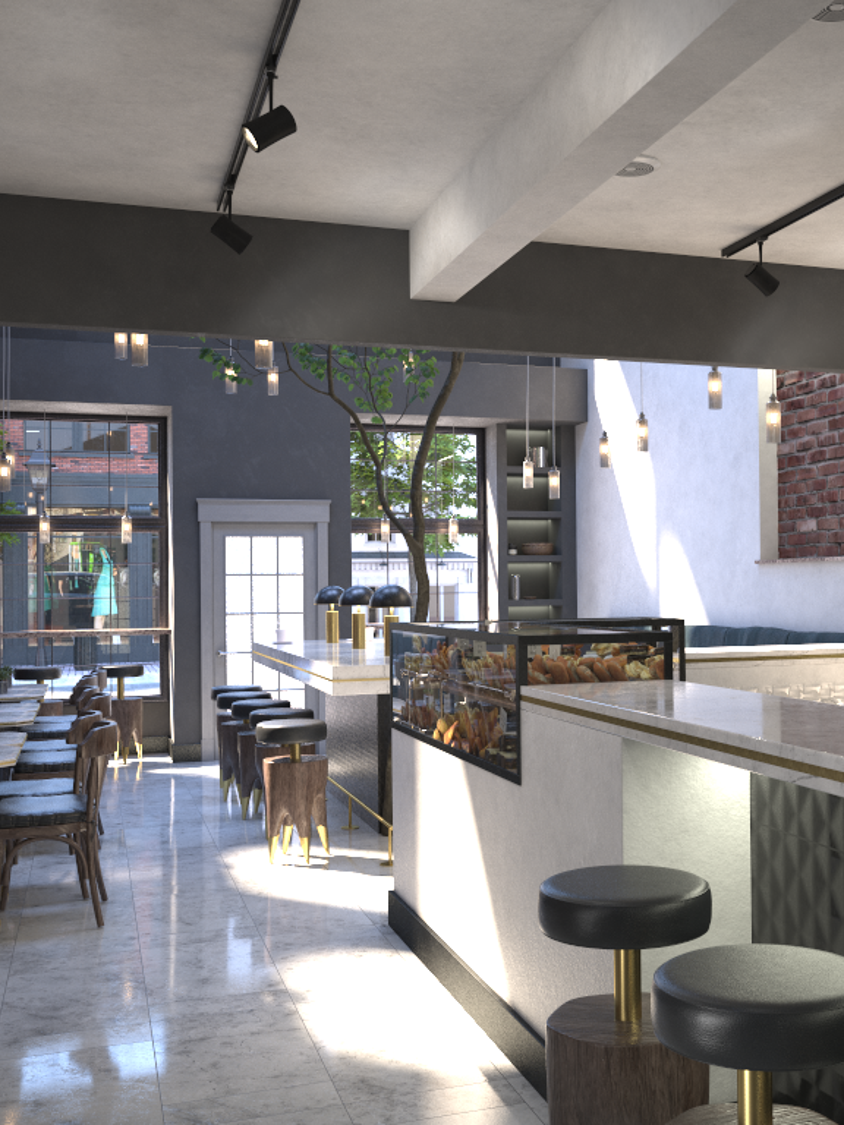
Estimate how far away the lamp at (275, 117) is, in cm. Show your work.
Opposite edges: (267, 70), (293, 133)
Actual size ≈ 19.8 cm
Size in the image = sqrt((293 - 267)^2 + (133 - 70)^2) = 68 px
Focal length ≈ 1300 px
Depth = focal length * actual size / size in the image = 1300 * 19.8 / 68 = 378.5 cm
